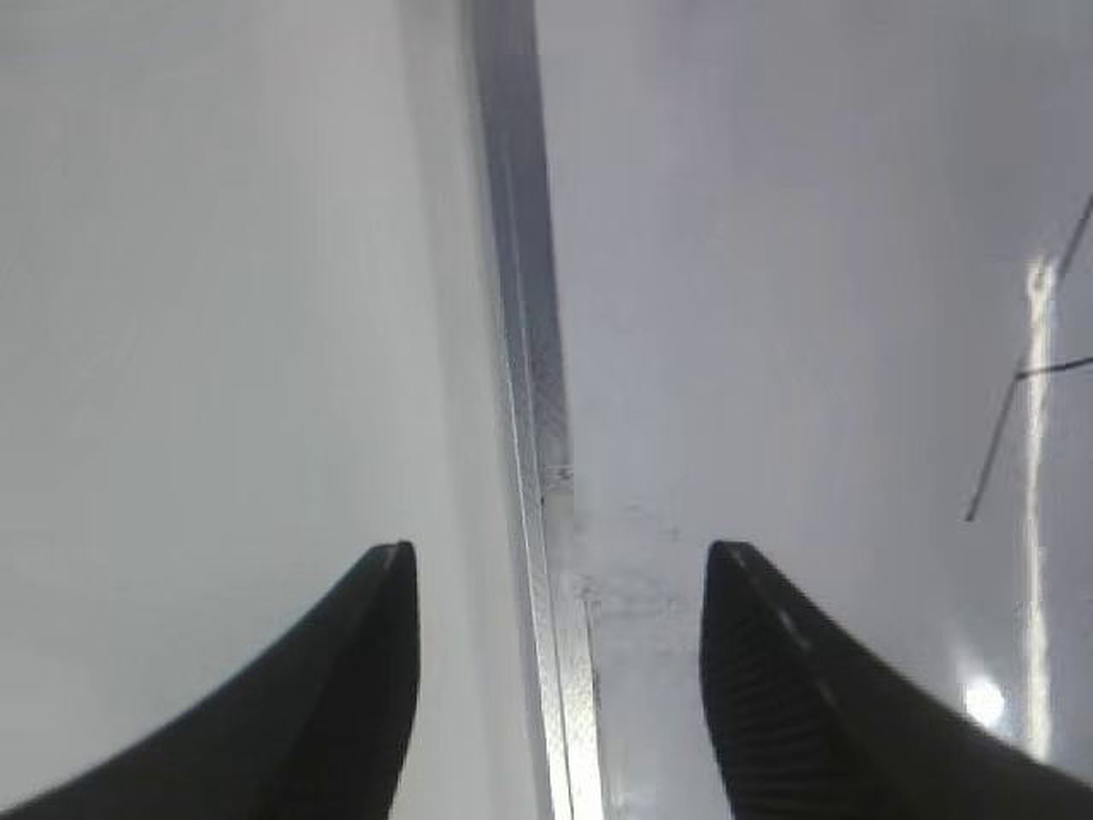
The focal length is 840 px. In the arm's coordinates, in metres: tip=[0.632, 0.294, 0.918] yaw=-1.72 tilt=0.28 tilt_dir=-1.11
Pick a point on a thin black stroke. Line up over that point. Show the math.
Thin black stroke: pixel (1018, 376)
Going straight down, the gripper lands at: (462, 411)
Gap right in the picture ≈ 0.173 m
Gap up in the picture ≈ 0.005 m
Picture right, in the arm's axes = (cos(yaw), sin(yaw)) = (cos(-1.72), sin(-1.72)) = (-0.149, -0.989)
Picture up, in the arm's axes = (-sin(yaw), cos(yaw)) = (0.989, -0.149)
Move = gap right × picture right + gap up × picture up = 0.173 × (-0.149, -0.989) + 0.005 × (0.989, -0.149) = (-0.021, -0.172) m
Goal = tip + move = (0.632, 0.294) + (-0.021, -0.172) = (0.611, 0.122) m
Distance to move = √((-0.021)² + (-0.172)²) = 0.173 m
Lined up already (within 0.02 m)? 0.173 ≥ 0.02, so no
